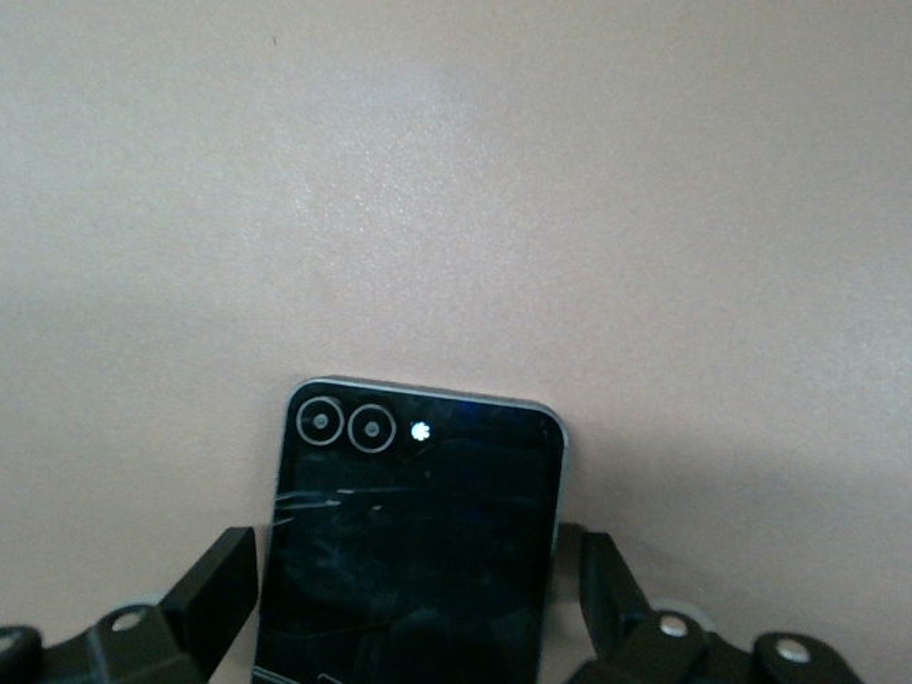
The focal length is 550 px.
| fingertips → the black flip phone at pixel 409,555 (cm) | 2.5 |
